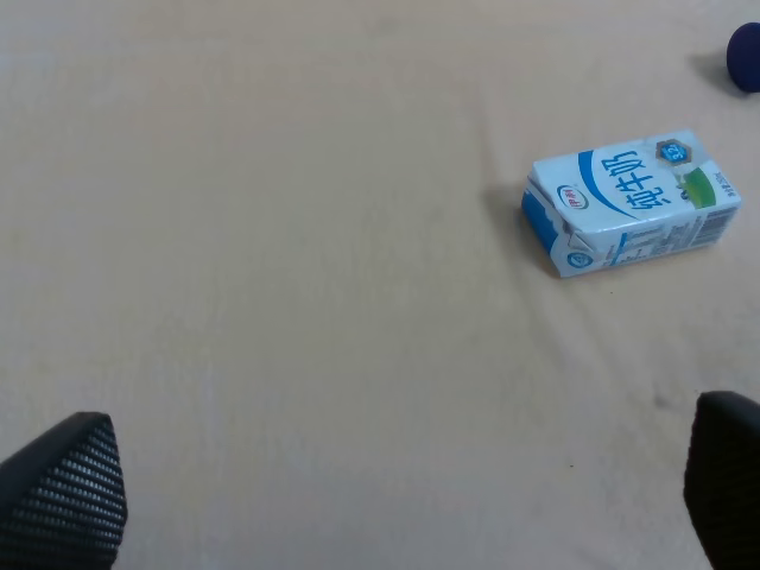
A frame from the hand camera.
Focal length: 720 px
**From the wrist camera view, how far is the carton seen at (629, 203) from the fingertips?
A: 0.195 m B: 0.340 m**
B: 0.340 m

